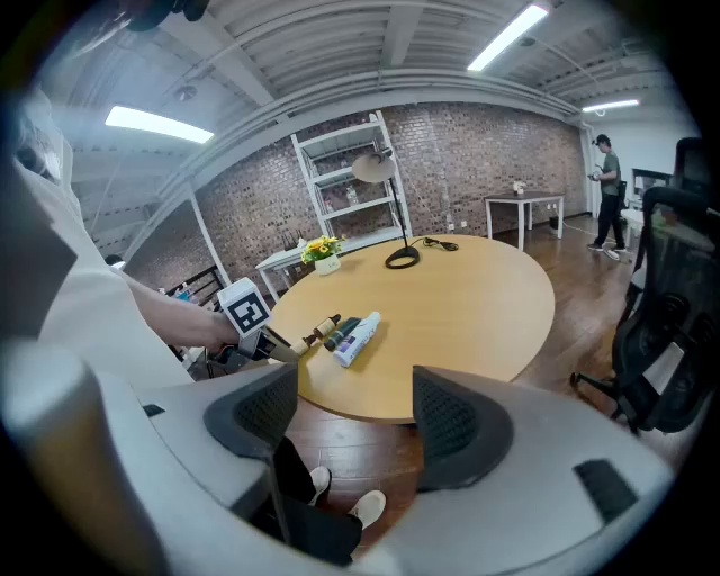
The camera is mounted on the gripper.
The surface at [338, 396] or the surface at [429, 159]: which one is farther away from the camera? The surface at [429, 159].
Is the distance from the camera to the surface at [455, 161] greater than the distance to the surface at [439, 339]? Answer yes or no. Yes.
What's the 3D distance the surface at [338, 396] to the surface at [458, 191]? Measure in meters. 3.1 m.
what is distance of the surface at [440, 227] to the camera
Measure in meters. 2.5 m.
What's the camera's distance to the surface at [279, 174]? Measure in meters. 2.2 m.
